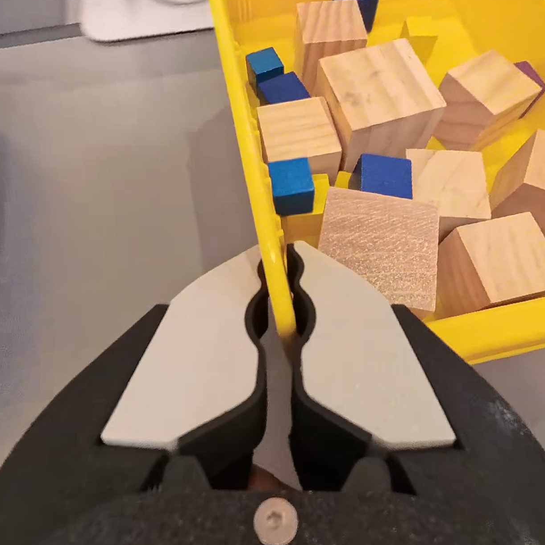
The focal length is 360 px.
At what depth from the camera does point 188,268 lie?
256mm

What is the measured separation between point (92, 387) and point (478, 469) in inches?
2.84

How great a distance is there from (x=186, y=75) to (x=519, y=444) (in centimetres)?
37.9

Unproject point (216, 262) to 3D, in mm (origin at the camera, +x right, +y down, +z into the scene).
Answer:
(-39, -7, 257)

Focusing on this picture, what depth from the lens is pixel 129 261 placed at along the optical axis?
25.9 cm

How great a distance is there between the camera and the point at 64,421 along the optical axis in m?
0.067

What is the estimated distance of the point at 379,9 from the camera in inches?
11.12

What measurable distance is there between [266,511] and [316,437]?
2.2 centimetres

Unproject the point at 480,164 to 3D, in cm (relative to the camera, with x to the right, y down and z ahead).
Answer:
(10.6, -5.5, 17.9)

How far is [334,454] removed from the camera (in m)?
0.069

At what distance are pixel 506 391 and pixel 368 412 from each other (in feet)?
0.650

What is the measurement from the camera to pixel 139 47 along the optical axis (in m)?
0.366

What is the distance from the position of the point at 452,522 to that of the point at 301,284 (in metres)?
0.063

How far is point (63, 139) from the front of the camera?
31.2cm

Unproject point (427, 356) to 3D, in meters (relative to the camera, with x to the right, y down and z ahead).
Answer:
(0.034, 0.019, 0.079)

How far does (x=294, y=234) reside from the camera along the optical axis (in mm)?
198

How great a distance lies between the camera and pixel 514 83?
0.201 meters
